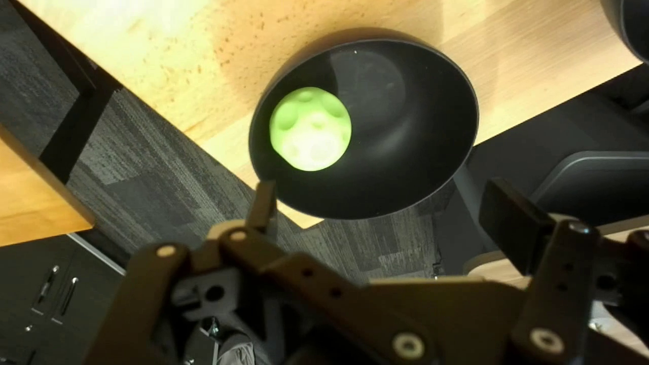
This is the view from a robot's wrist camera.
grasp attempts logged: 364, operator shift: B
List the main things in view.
Bowl, ball, wood table, gripper, floor, dark cabinet
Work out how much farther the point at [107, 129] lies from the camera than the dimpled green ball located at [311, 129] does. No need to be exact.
107 cm
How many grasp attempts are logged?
364 grasp attempts
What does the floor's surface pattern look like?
It's dark grey with streaky, plank-like strips in varying shades.
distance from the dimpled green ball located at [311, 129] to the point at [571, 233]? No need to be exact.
19 cm
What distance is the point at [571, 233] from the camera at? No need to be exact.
10 cm
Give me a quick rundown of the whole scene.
A black bowl with a lime green ball in it sits at the corner of a light wood table, with part of another dark rounded object at the upper right. Dark gripper parts fill the bottom of the view. Below the table there's a grey patterned floor, with dark furniture around it.
